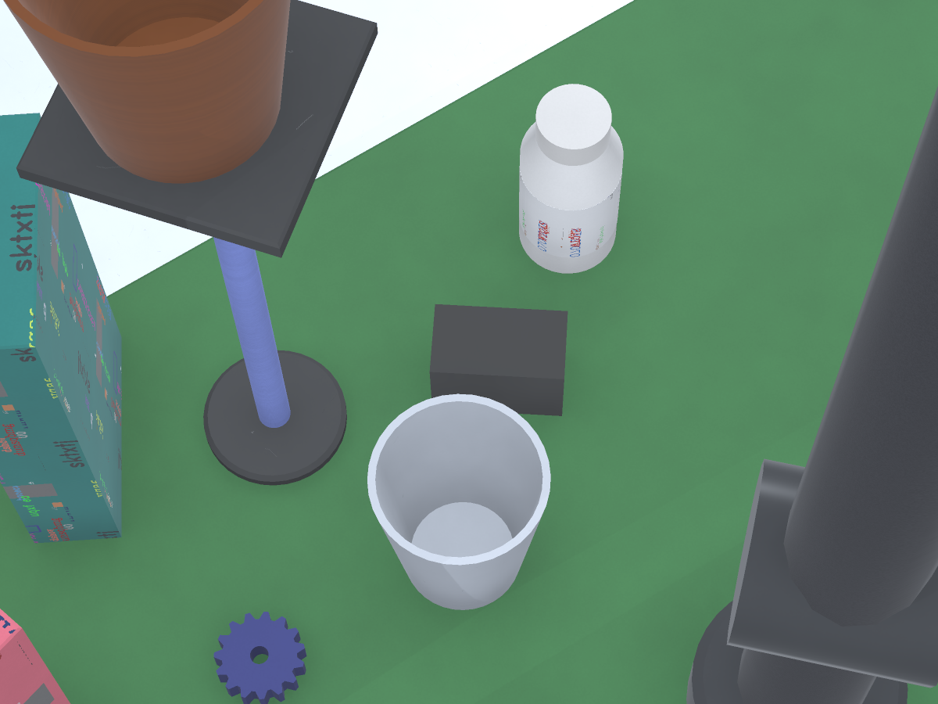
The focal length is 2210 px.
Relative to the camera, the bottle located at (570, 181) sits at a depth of 34.8 inches.
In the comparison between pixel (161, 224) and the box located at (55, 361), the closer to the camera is the box located at (55, 361).
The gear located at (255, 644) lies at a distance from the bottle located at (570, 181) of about 8.8 inches.
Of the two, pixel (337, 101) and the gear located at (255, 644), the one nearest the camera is pixel (337, 101).
